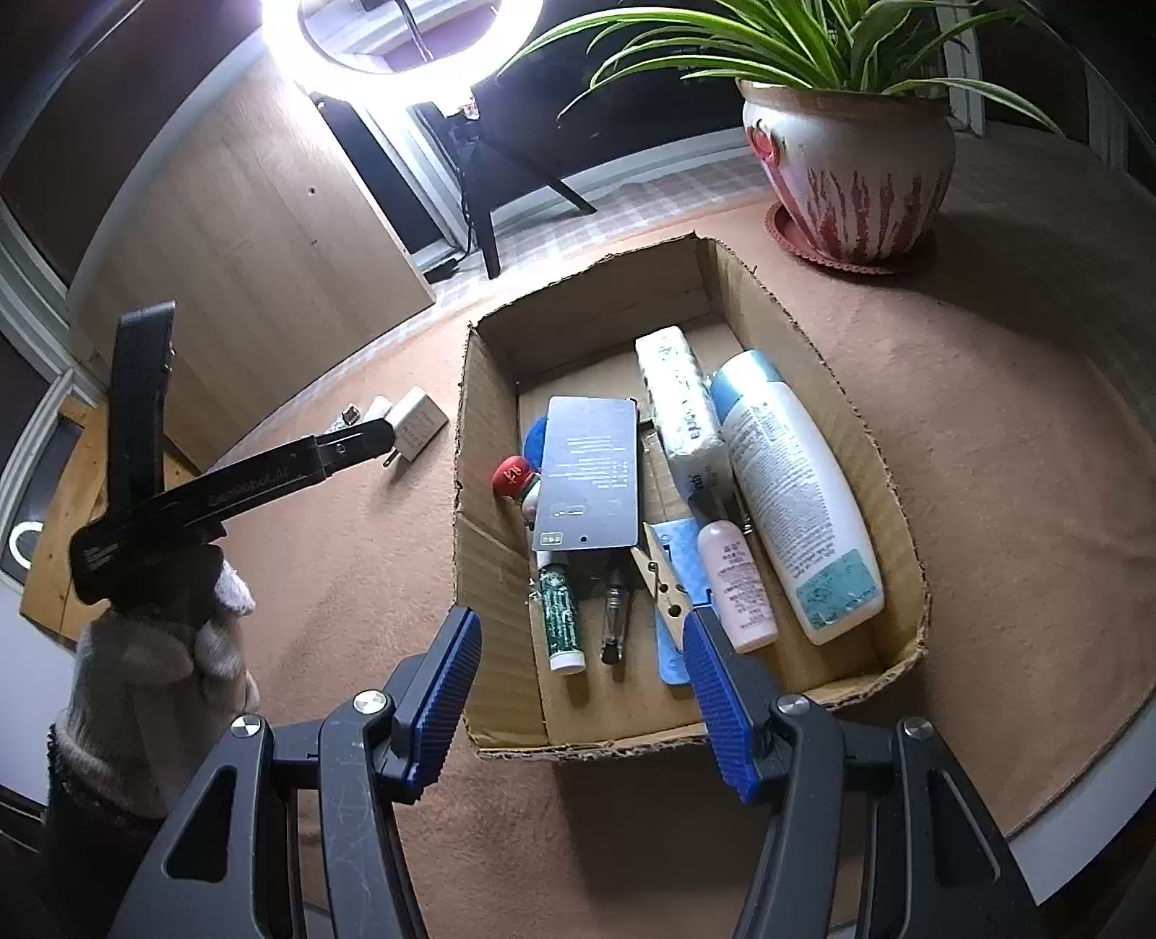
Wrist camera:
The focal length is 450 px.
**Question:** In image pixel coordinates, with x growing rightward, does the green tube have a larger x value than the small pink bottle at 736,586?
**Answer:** No

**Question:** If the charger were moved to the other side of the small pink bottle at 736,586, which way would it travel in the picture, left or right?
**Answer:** Right

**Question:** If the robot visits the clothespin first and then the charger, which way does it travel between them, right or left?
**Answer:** Left

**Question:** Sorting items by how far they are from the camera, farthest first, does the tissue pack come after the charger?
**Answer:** Yes

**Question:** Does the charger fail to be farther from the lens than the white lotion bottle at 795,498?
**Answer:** No

